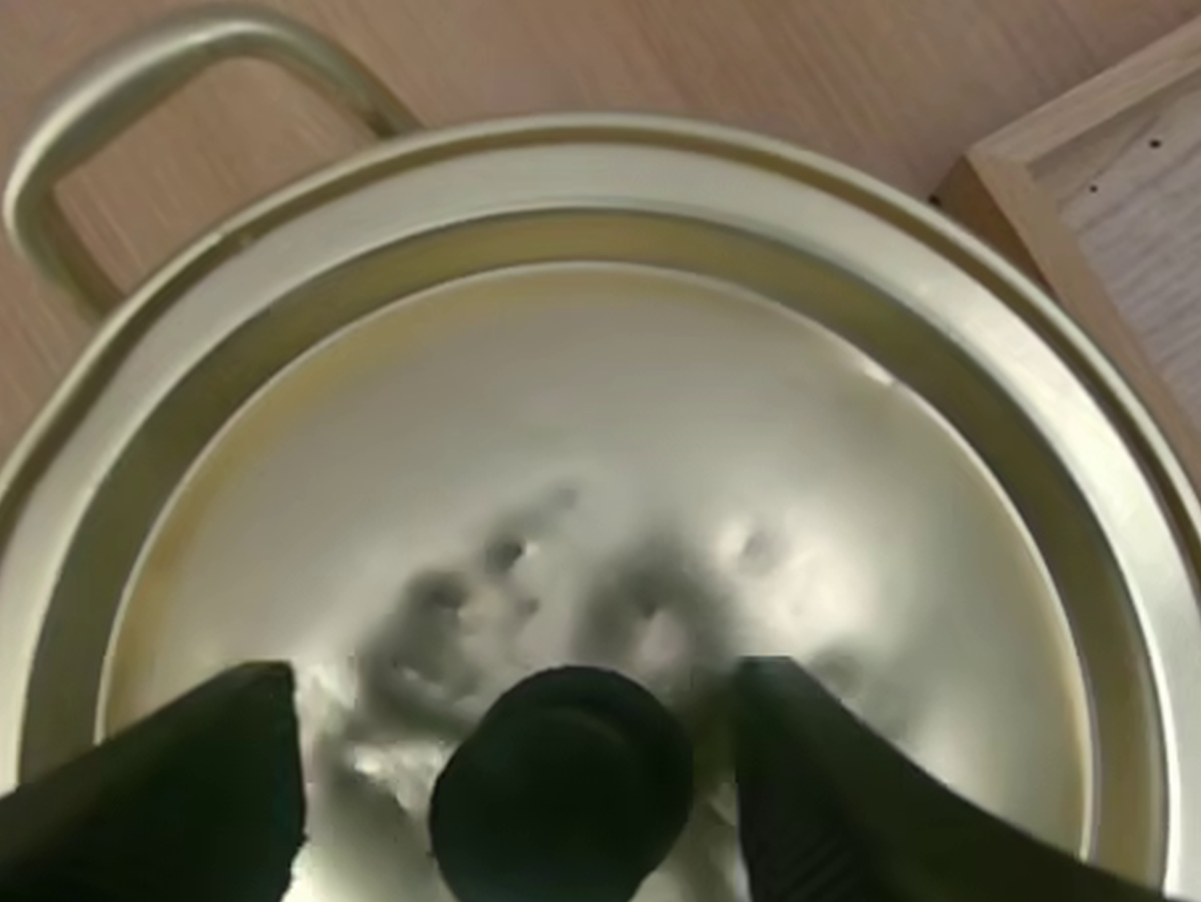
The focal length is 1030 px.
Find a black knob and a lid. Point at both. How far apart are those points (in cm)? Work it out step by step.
Black knob: pixel (564, 794), depth: about 11.0 cm
Lid: pixel (646, 398), depth: about 13.9 cm
Gap across the image: about 4.5 cm
Depth gap = 13.9 - 11.0 = 2.9 cm
Total distance = sqrt(gap across the image^2 + depth gap^2) = sqrt(4.5^2 + 2.9^2) = 5.4 cm
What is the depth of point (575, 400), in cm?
14.0
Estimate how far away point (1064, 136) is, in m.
0.185
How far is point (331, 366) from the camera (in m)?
0.145
